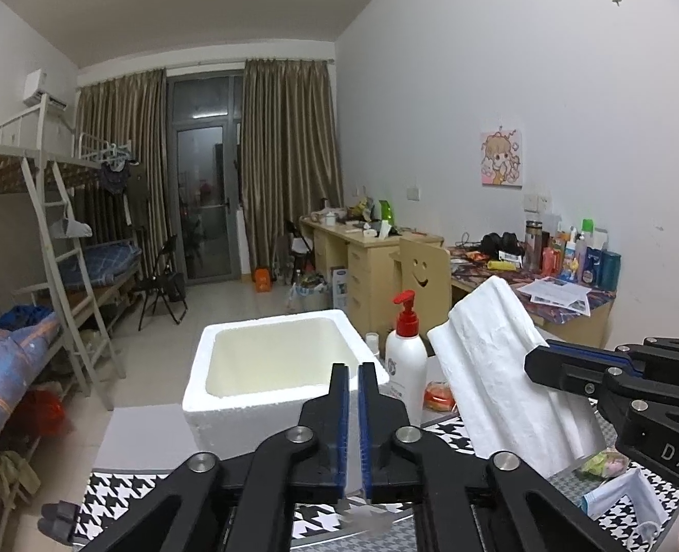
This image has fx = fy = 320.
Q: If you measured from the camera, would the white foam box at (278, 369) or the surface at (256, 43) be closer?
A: The white foam box at (278, 369).
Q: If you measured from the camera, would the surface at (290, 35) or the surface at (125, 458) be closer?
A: The surface at (125, 458).
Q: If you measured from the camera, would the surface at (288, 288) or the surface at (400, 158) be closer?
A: The surface at (400, 158).
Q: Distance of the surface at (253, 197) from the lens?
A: 3.52 m.
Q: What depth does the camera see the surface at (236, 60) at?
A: 3.05 m.
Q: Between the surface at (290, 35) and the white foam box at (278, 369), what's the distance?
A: 4.15 m.
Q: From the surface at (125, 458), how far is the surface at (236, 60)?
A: 4.08 m.
